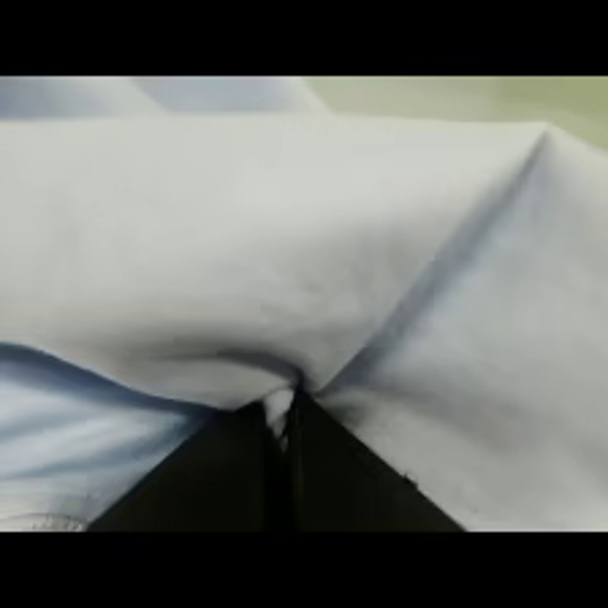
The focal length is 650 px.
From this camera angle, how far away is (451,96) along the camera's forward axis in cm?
13.5

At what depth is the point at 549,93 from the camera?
13.3 centimetres
